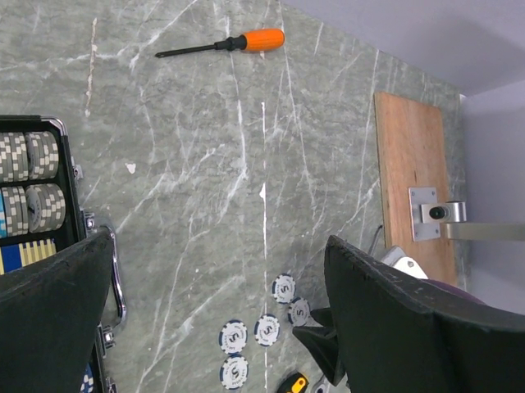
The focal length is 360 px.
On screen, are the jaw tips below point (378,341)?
no
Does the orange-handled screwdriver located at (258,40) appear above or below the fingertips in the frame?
above
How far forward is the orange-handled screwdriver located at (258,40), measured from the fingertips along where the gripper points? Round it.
~37 centimeters
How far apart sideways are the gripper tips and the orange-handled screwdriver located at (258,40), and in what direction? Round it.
right by 4 centimeters
